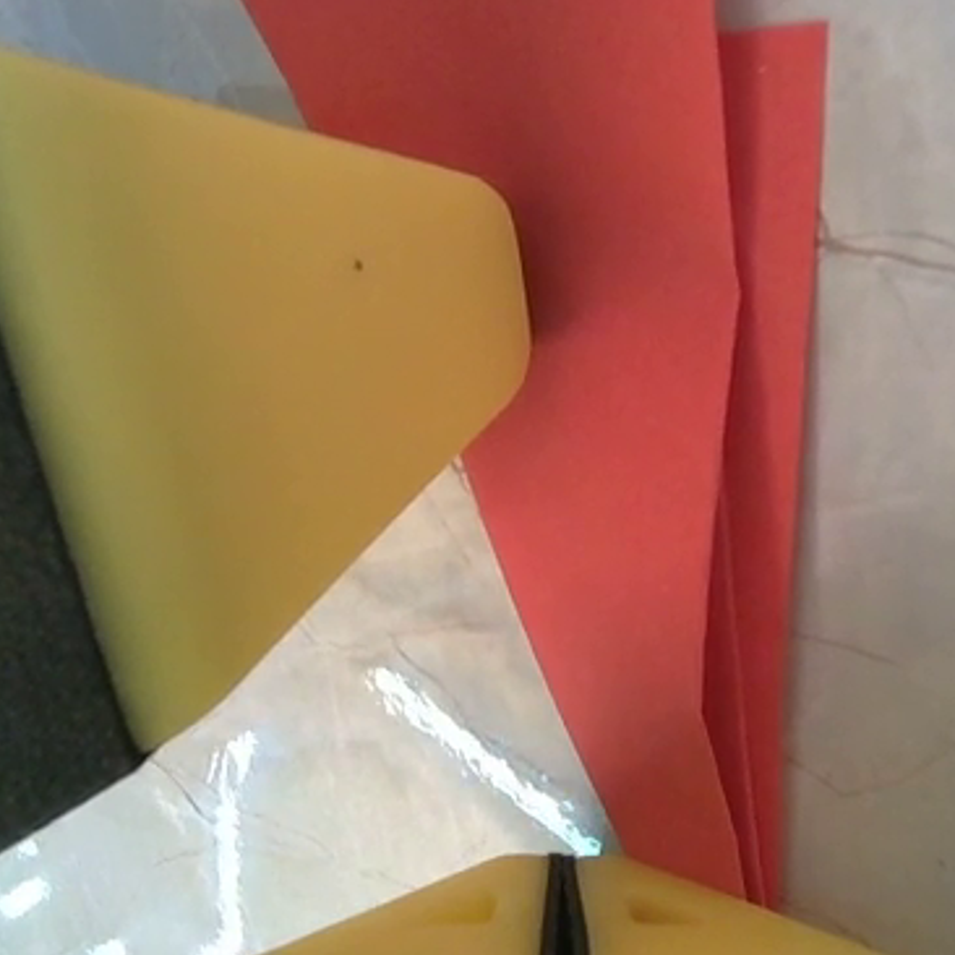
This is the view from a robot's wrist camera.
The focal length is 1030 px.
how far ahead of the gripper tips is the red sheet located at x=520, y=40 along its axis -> 17 mm
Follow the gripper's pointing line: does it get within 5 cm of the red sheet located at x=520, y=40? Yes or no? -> no
